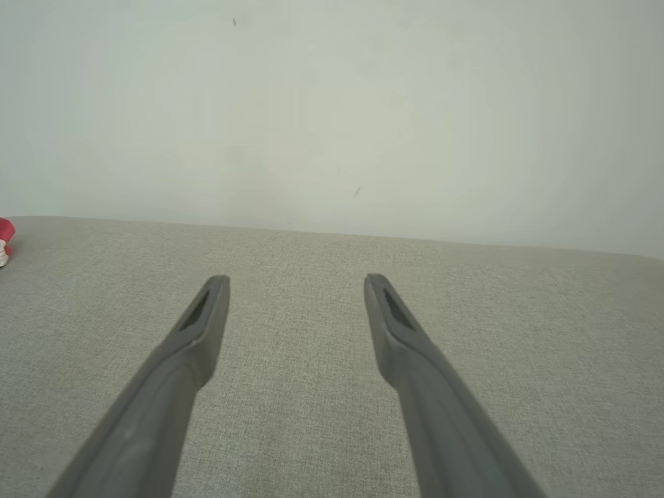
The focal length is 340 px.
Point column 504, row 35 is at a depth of 42.2 centimeters.
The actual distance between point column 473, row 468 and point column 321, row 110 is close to 49.6 centimeters.
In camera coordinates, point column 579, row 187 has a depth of 50.7 centimeters.
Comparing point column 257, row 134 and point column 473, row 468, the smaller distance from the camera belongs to point column 473, row 468.
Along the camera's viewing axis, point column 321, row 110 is 49.0 centimeters out.
